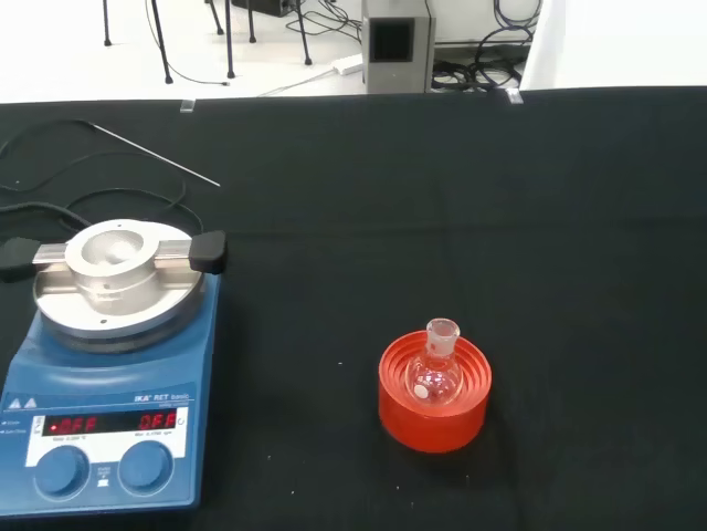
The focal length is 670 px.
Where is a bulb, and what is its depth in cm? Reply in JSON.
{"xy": [433, 373], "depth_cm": 55.9}
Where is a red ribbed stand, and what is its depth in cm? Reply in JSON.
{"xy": [435, 430], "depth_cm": 55.0}
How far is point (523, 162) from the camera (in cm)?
91.1
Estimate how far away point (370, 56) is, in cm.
244.0
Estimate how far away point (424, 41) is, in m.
2.40
